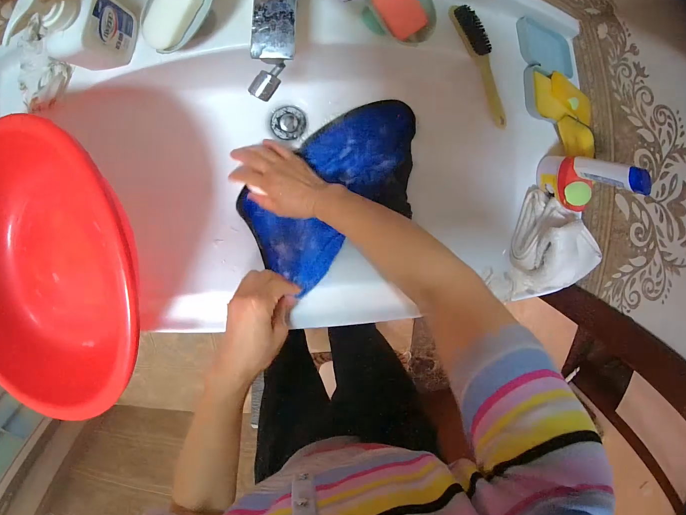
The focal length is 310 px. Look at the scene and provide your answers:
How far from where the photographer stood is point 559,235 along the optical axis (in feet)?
1.109

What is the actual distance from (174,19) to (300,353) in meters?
0.805

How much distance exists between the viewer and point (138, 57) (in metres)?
0.268

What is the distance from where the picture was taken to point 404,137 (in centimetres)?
47.9

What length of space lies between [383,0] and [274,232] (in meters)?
0.348

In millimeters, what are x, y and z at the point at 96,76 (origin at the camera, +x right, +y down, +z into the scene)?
(-315, -247, 256)

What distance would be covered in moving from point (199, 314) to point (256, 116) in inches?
12.70

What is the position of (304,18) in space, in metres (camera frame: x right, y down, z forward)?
(-0.035, -0.303, 0.304)

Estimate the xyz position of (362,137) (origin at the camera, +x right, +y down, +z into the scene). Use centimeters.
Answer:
(3.8, -19.6, 48.0)

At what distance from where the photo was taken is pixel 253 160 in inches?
17.06

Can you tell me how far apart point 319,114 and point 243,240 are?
0.799 feet

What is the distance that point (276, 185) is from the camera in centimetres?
42.2

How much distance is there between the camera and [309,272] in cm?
39.6

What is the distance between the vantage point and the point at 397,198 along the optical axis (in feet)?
1.586

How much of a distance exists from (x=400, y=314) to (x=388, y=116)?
1.034ft

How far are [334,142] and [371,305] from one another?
10.54 inches

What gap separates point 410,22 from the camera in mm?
271

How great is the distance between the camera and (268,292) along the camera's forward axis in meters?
0.315
